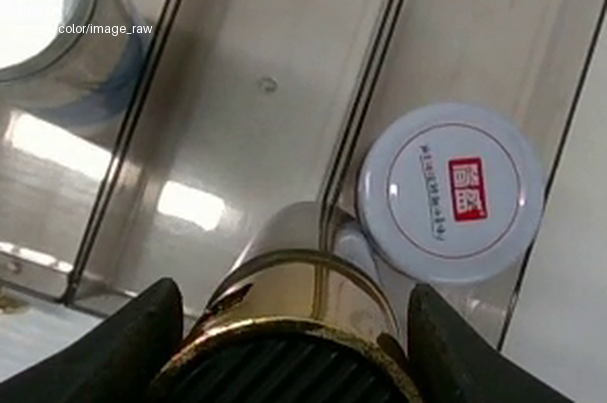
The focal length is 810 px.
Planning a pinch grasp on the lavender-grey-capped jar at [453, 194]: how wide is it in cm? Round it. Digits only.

6

